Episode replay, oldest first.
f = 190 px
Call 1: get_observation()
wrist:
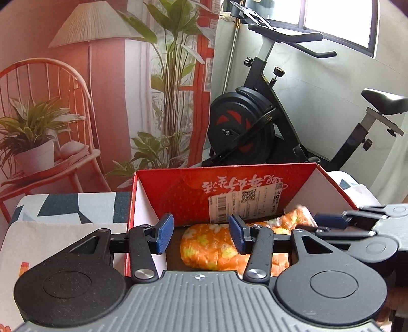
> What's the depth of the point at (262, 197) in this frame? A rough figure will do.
12in
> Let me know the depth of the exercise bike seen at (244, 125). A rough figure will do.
40in
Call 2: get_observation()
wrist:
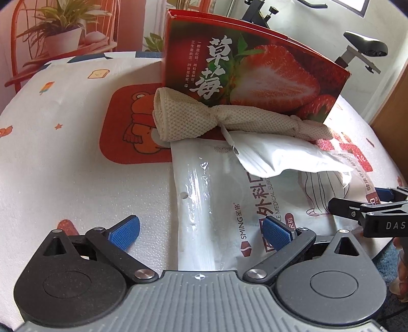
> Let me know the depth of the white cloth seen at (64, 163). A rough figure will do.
7in
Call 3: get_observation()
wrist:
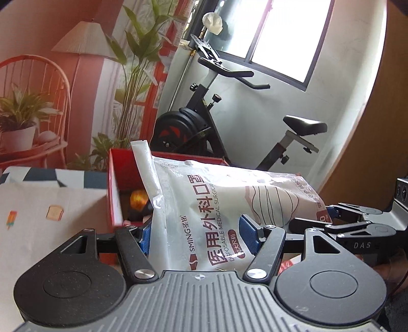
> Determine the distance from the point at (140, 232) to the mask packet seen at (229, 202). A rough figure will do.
4in
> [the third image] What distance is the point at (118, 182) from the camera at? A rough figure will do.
17in
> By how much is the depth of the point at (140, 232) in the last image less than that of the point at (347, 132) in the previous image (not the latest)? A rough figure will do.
10in
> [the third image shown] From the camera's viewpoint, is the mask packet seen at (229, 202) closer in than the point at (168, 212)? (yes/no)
No
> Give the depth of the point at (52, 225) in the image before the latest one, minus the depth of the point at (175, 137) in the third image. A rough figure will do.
-44in
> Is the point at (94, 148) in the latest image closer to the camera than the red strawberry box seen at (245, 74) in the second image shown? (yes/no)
No
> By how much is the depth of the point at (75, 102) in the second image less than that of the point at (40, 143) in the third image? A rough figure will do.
11in
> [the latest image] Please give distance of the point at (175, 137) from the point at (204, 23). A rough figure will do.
39in
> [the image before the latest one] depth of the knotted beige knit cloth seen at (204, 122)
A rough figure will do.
8in
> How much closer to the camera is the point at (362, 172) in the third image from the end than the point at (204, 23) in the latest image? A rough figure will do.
16in
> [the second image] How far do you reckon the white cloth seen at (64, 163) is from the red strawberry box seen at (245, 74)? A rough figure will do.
10in
